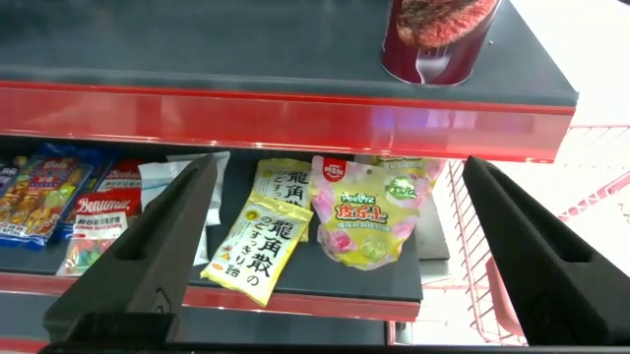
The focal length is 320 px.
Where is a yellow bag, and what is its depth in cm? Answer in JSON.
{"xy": [250, 259], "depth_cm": 55.8}
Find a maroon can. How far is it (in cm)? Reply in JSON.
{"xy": [436, 32], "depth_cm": 19.3}
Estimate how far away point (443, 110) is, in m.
0.220
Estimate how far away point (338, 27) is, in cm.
27.9
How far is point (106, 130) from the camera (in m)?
0.248
